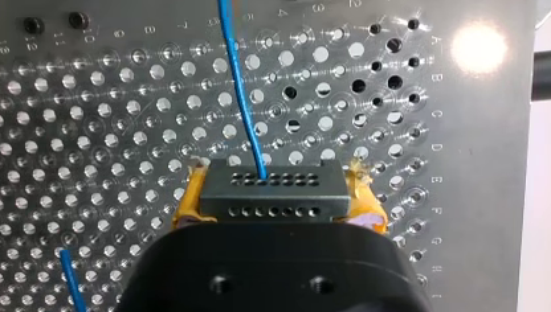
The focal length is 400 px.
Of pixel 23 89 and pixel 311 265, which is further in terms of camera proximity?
pixel 23 89

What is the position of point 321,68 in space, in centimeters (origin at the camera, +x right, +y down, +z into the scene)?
(2.6, -5.1, 22.9)

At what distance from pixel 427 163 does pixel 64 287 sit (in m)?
0.274

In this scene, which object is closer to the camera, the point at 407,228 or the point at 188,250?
the point at 188,250

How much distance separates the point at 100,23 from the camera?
0.240 m

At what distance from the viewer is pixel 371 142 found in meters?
0.236

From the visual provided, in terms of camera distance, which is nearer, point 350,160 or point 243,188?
point 243,188

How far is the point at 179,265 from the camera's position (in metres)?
0.076

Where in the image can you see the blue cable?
(237, 82)

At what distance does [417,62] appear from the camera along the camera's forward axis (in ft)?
0.724

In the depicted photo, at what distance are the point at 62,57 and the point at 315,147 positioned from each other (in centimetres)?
16.8

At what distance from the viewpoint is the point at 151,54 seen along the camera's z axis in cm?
24.1

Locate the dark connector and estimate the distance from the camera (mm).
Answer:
[272,185], 119 mm

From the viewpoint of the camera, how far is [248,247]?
3.16 inches

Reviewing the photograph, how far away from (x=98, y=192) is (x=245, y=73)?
0.132 m

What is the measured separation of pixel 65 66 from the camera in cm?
25.1

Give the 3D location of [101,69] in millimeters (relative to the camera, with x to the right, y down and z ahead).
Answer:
(-108, -54, 248)

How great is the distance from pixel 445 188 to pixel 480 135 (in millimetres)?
36

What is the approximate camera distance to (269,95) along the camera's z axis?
0.779 ft
